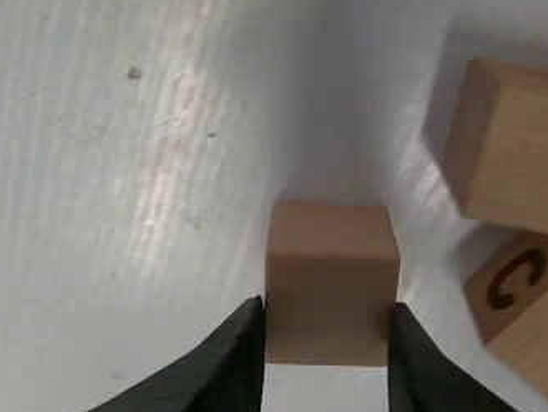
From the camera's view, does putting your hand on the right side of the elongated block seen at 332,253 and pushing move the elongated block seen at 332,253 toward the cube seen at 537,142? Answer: no
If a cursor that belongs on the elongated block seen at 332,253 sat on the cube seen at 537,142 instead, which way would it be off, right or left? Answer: right
